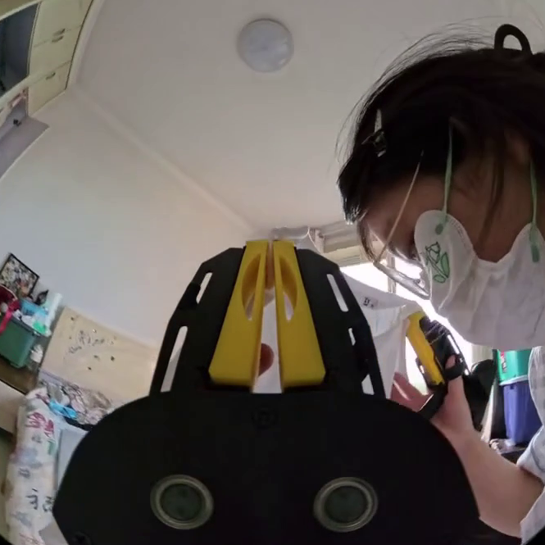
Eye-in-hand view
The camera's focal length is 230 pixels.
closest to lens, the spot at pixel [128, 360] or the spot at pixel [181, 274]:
the spot at pixel [128, 360]
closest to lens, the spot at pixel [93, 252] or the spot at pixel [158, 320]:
the spot at pixel [93, 252]
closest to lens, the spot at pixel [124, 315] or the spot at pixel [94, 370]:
the spot at pixel [94, 370]
